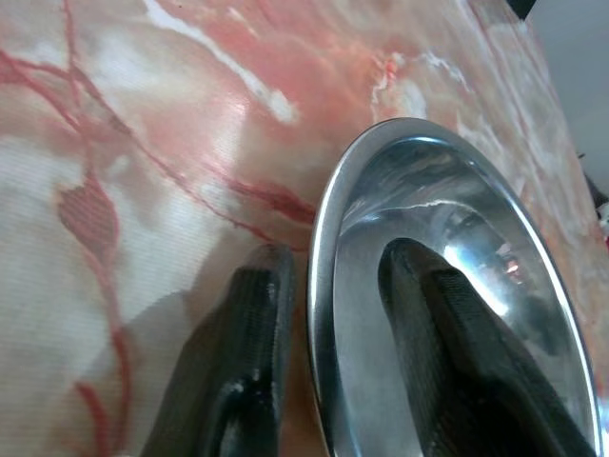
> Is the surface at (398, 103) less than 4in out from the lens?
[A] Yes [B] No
[B]
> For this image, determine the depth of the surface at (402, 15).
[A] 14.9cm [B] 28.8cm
[B]
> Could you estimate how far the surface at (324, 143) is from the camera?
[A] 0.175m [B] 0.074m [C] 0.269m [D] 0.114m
[A]
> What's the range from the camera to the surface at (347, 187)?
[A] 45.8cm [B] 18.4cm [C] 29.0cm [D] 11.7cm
[D]
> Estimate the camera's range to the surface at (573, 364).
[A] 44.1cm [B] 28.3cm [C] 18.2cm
[C]
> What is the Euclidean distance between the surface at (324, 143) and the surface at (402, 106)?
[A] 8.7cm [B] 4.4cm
[A]
